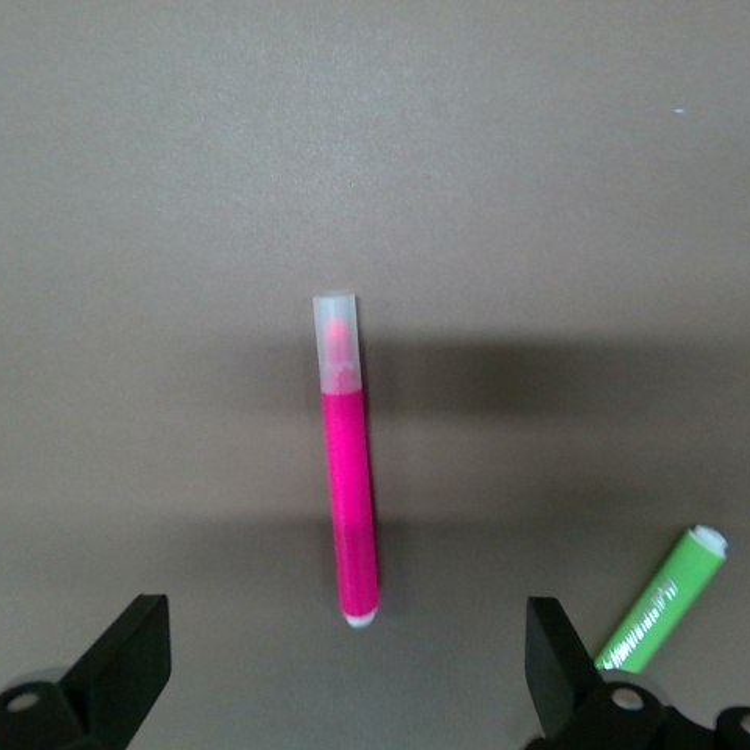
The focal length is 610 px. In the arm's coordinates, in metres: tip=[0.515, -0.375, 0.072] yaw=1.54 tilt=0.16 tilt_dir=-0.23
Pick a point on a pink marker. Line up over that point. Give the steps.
Pink marker: at (352, 478)
Spot straight below the gripper: (366, 498)
Offset right in the image ≈ -0.005 m
Offset up in the image ≈ 0.009 m
Image right, in the arm's axes = (cos(yaw), sin(yaw)) = (cos(1.54), sin(1.54)) = (0.031, 1.000)
Image up, in the arm's axes = (-sin(yaw), cos(yaw)) = (-1.000, 0.031)
Move = offset right * image right + offset up * image up = -0.005 * (0.031, 1.000) + 0.009 * (-1.000, 0.031) = (-0.009, -0.005) m
Target = tip + move = (0.515, -0.375) + (-0.009, -0.005) = (0.506, -0.380) m
Length of the move = sqrt((-0.009)^2 + (-0.005)^2) = 0.010 m
Lined up before the move (within 0.02 m)? 0.010 < 0.02, so yes
